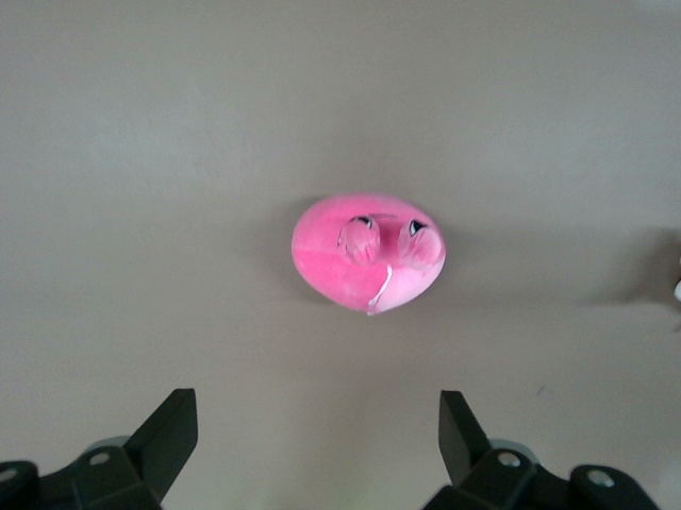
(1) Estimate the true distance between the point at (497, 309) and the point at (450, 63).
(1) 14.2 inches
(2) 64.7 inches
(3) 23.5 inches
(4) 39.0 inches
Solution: 1
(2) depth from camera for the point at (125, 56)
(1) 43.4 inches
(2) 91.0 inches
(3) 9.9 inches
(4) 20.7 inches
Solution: 4
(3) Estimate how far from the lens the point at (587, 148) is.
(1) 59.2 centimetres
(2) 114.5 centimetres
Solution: 1
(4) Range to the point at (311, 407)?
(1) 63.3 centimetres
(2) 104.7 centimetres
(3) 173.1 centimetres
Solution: 1
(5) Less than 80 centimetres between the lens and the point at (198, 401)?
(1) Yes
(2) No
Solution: 1
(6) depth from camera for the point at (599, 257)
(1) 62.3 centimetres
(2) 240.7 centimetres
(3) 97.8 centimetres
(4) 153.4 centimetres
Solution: 1
